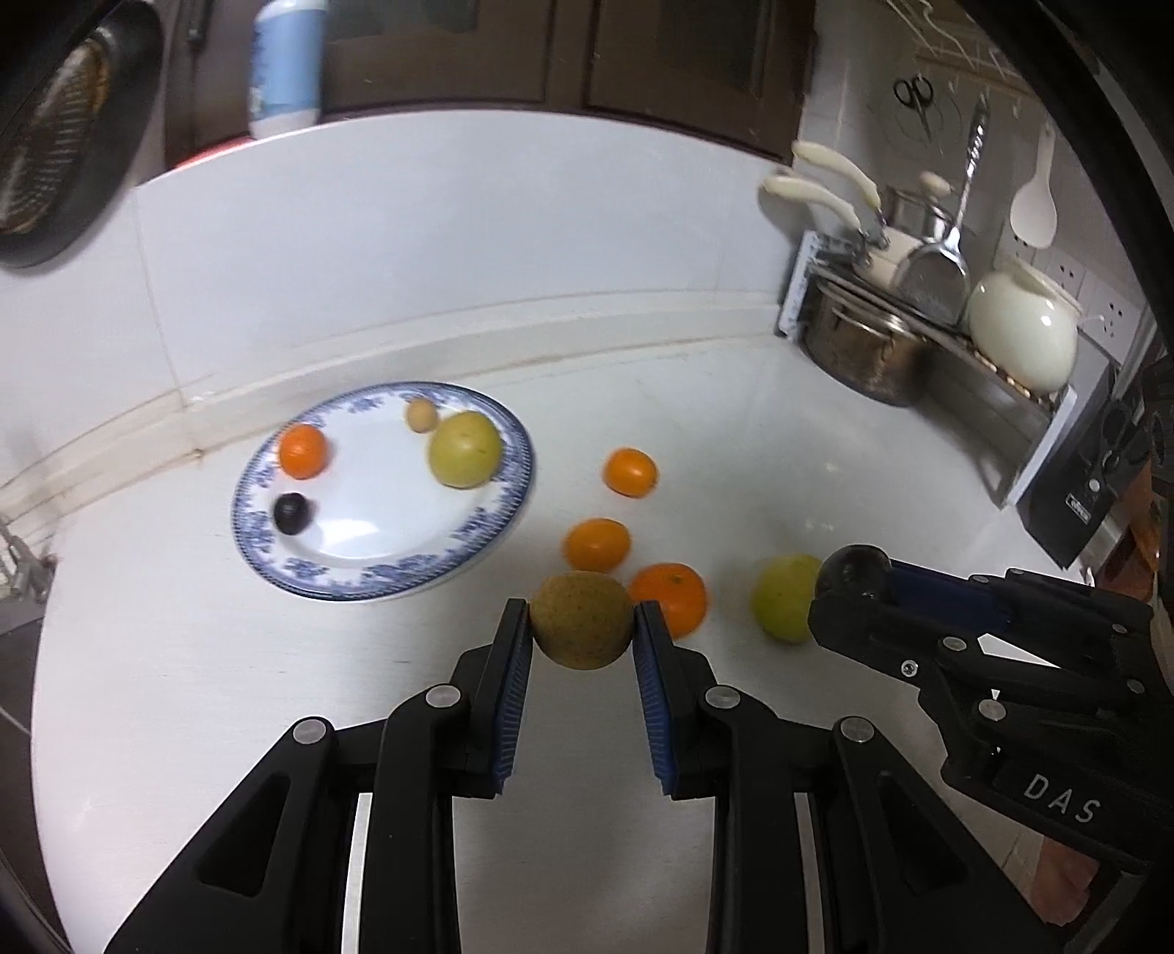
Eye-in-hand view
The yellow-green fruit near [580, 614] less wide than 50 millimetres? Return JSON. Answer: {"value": true}
